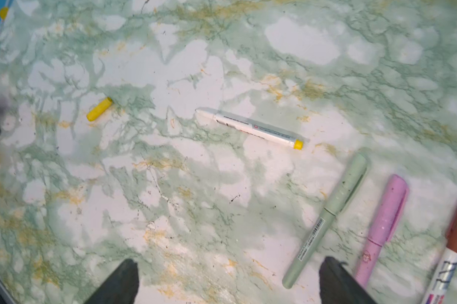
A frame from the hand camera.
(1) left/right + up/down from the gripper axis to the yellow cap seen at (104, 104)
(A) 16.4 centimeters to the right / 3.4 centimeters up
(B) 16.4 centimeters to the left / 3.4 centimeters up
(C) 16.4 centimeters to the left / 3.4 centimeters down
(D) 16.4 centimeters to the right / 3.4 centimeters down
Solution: C
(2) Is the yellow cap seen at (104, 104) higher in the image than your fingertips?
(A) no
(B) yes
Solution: B
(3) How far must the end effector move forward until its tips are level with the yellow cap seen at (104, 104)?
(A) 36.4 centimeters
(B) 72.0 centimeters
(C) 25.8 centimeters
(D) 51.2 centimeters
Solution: C
